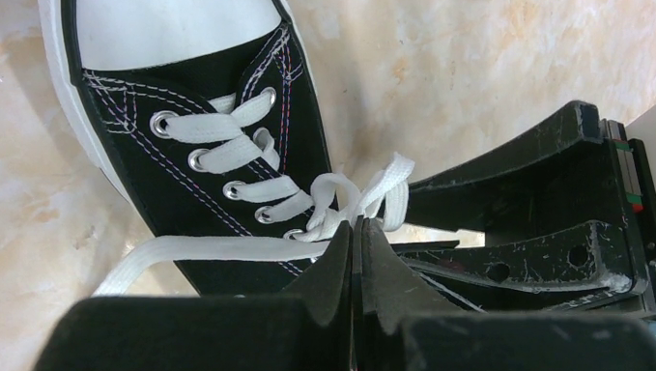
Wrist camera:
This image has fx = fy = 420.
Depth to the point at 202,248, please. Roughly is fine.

Around 16 cm.

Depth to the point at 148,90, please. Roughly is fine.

Around 13 cm.

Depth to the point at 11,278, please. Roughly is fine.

Around 16 cm.

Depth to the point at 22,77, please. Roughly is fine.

Around 15 cm.

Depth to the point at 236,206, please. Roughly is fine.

Around 16 cm.

